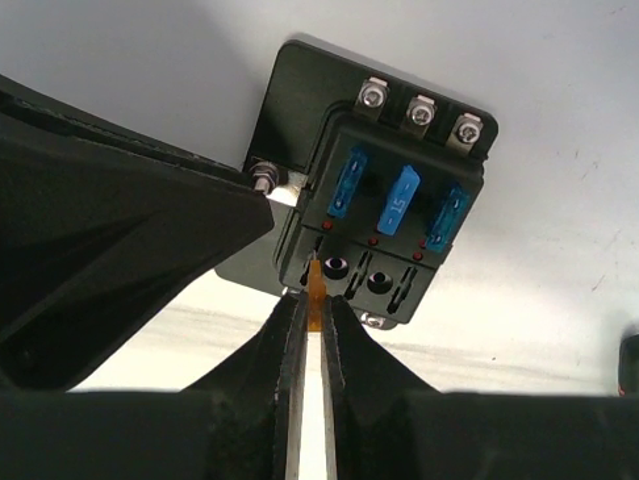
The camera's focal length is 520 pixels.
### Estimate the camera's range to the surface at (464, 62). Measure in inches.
6.1 inches

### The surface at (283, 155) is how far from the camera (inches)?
6.6 inches

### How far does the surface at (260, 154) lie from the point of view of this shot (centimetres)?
16.8 centimetres

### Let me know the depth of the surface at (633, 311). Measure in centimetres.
19.1 centimetres

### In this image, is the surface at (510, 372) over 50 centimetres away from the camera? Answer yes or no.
no

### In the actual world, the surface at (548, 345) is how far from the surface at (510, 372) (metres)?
0.019 metres

